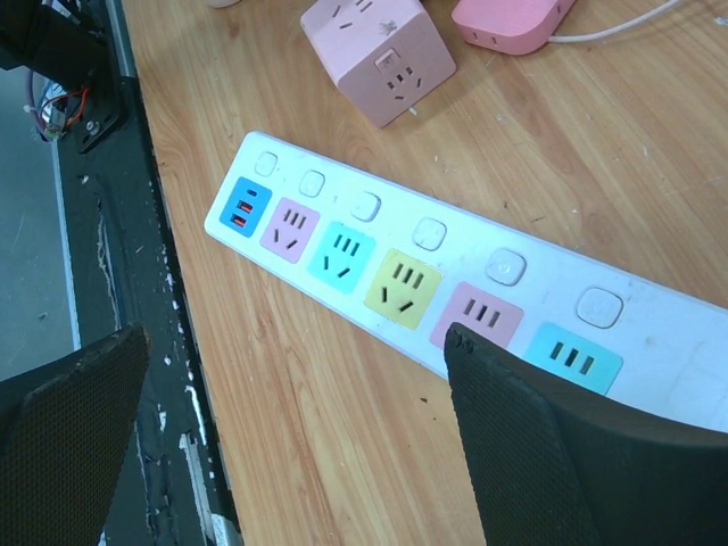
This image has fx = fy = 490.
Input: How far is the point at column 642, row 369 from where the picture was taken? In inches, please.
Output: About 8.0 inches.
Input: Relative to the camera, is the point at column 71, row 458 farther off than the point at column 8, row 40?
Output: No.
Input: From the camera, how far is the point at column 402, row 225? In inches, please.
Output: About 10.3 inches.
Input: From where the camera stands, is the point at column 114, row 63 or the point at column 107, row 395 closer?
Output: The point at column 107, row 395.
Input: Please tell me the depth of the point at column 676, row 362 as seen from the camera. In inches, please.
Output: About 7.8 inches.
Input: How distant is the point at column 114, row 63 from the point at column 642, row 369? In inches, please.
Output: About 20.1 inches.
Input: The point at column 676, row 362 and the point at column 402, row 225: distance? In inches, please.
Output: About 5.2 inches.
